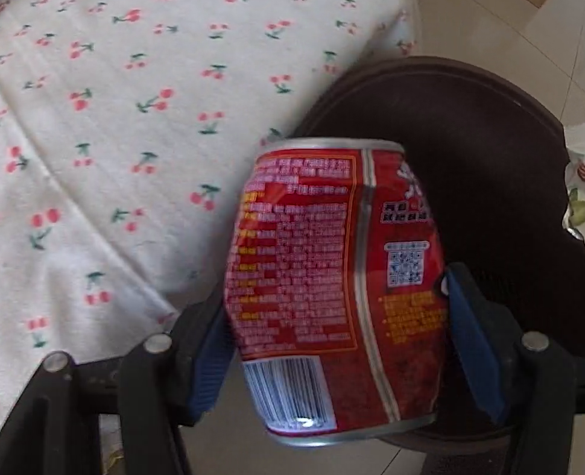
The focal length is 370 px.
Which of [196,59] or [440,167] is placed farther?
[440,167]

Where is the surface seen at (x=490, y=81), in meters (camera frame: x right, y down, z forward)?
(0.146, -0.113, 0.228)

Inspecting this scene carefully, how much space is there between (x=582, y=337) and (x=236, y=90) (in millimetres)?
273

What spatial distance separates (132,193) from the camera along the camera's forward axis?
0.140 meters

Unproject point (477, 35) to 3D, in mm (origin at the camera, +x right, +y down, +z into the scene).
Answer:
(398, -433, 646)

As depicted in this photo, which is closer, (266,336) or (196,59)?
(266,336)

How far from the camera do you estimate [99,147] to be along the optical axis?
145 mm

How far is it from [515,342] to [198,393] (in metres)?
0.070

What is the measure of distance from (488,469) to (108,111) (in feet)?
1.649

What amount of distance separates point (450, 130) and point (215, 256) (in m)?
0.227

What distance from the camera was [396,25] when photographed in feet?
0.709

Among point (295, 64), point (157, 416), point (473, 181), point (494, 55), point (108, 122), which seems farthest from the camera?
point (494, 55)

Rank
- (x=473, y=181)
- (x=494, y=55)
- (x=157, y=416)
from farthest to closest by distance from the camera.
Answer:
(x=494, y=55) > (x=473, y=181) > (x=157, y=416)

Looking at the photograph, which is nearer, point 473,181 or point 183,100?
point 183,100

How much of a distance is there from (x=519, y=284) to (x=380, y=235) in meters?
0.292

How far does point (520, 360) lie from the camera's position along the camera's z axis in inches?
2.61

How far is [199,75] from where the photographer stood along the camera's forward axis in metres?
0.163

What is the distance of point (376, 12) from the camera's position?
0.196 m

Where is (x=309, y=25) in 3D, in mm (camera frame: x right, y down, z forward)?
(7, -117, 182)

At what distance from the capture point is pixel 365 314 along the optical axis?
93 millimetres

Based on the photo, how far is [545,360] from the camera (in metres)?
0.063

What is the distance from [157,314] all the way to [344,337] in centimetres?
8.6

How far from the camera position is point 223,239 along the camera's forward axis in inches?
6.20
